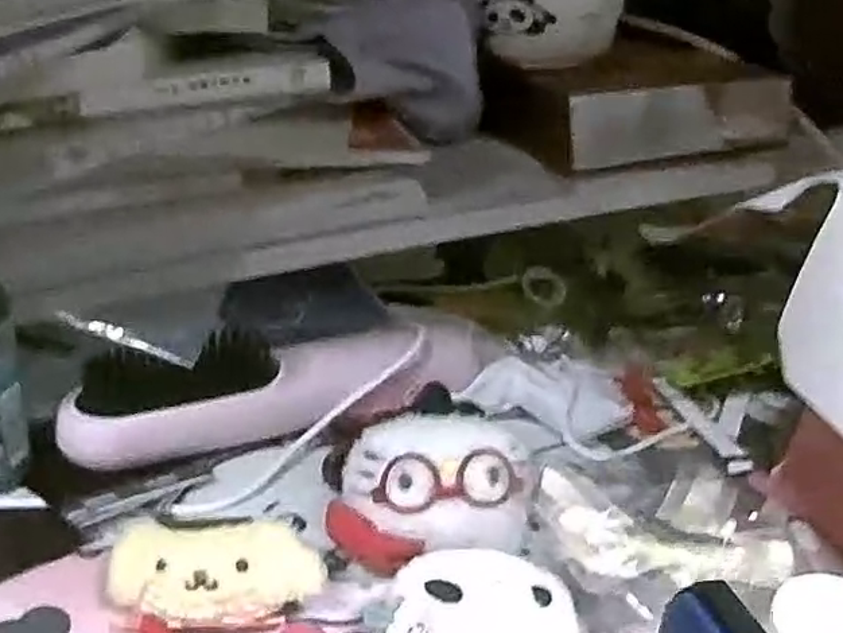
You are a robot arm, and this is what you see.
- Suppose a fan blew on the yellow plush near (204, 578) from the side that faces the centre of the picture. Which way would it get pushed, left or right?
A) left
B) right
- A
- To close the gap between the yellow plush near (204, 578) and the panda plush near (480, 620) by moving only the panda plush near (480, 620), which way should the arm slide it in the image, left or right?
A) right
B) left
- B
